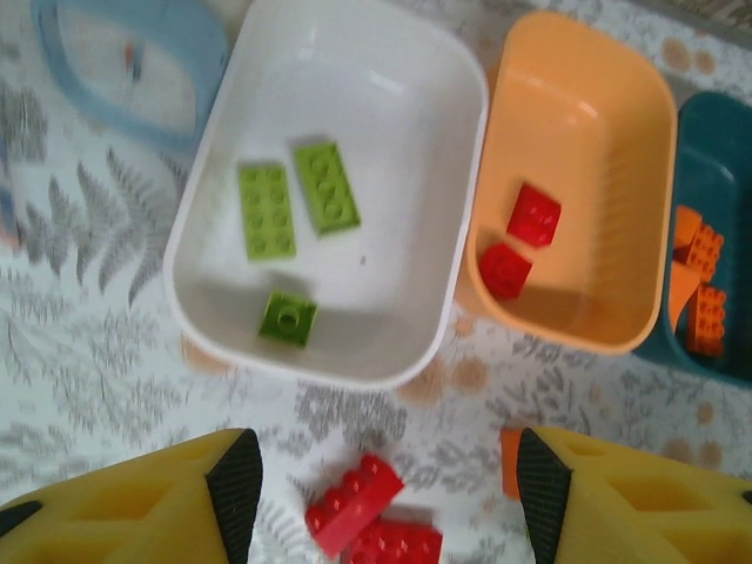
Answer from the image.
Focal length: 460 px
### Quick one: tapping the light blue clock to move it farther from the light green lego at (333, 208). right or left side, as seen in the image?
right

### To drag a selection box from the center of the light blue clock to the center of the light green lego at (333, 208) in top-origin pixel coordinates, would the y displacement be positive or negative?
positive

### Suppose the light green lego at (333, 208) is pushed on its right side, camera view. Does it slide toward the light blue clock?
yes

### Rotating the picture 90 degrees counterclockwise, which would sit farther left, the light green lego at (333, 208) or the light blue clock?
the light blue clock

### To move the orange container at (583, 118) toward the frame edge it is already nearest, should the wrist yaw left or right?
left

